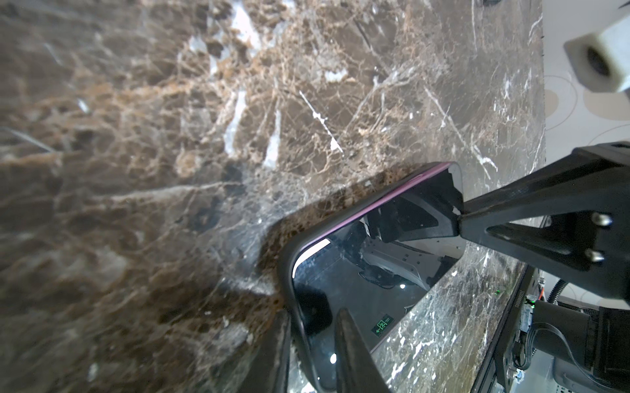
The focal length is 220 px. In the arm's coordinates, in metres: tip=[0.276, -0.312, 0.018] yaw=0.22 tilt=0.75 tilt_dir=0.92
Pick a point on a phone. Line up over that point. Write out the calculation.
Phone: pixel (368, 261)
Spot straight below the gripper: (310, 324)
Offset right in the image ~ 0.033 m
Offset up in the image ~ 0.020 m
Image right, in the arm's axes = (cos(yaw), sin(yaw)) = (cos(0.22), sin(0.22)) = (0.976, 0.218)
Image up, in the arm's axes = (-sin(yaw), cos(yaw)) = (-0.218, 0.976)
Move = offset right * image right + offset up * image up = 0.033 * (0.976, 0.218) + 0.020 * (-0.218, 0.976) = (0.028, 0.027) m
Target = tip + move = (0.276, -0.312) + (0.028, 0.027) = (0.304, -0.285) m
Length of the move = sqrt(0.028**2 + 0.027**2) = 0.039 m
Lined up before the move (within 0.02 m)? 0.039 >= 0.02, so no
